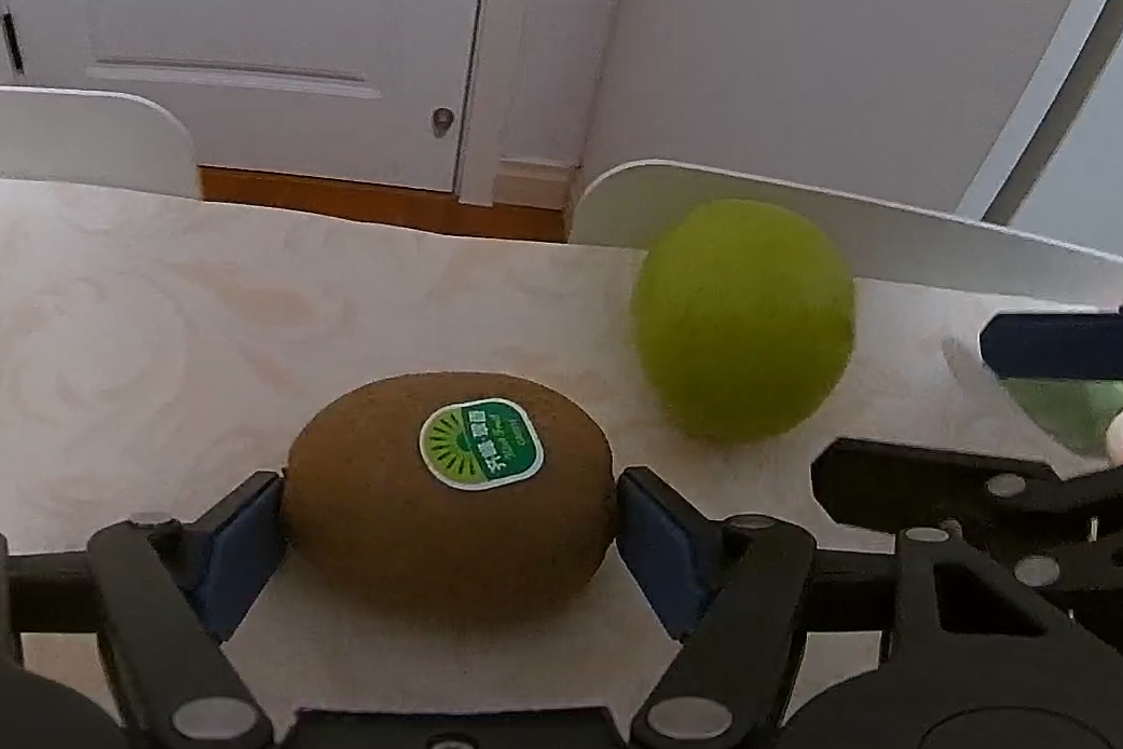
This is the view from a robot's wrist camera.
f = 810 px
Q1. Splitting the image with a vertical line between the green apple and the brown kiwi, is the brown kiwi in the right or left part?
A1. left

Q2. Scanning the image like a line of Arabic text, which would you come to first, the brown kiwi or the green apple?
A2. the green apple

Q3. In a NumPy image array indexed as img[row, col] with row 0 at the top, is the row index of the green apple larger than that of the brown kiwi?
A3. no

